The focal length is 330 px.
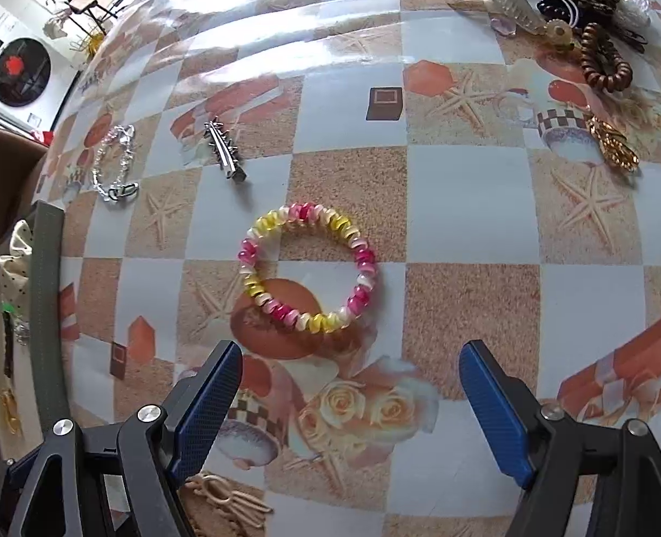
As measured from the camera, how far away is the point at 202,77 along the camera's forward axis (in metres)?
0.23

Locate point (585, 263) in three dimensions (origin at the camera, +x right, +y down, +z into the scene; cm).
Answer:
(12.5, -0.1, 12.9)

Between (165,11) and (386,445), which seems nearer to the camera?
(386,445)

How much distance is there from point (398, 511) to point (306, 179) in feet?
0.60

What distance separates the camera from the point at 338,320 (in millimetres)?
154

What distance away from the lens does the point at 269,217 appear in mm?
175

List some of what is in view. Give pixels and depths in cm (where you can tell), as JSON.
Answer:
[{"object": "pink-and-yellow spiral hair tie", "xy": [307, 268]}, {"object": "brown coil tie", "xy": [605, 60]}, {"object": "metal hair clip", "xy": [224, 152], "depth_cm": 19.2}]

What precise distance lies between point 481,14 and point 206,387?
0.28 m

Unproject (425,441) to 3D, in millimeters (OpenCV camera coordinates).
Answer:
(43, 82, 137)

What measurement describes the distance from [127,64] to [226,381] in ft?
1.29

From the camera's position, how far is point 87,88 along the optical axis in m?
0.31

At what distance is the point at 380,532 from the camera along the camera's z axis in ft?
0.43

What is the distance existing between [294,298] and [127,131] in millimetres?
237

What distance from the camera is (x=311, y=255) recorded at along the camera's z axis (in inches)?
6.73

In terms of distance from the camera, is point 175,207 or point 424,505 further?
point 175,207

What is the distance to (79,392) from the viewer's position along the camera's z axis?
0.691 feet

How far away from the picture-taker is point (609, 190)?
0.13 meters
